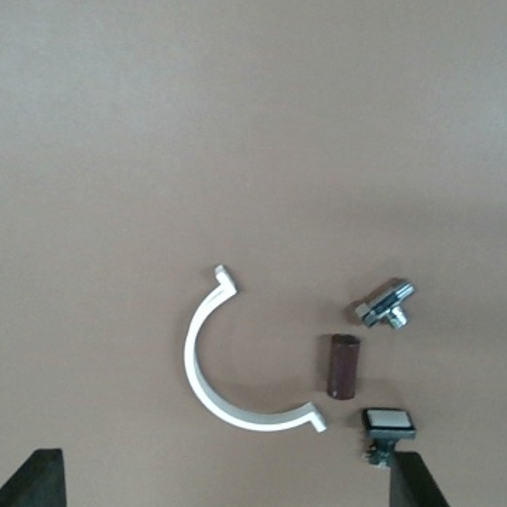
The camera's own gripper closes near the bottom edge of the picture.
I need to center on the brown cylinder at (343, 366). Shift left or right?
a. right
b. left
a.
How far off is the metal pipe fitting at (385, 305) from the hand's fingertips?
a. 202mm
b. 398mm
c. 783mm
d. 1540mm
b.
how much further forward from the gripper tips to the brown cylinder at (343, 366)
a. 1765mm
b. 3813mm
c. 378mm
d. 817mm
c.
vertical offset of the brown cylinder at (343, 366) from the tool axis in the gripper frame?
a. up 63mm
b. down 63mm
b.
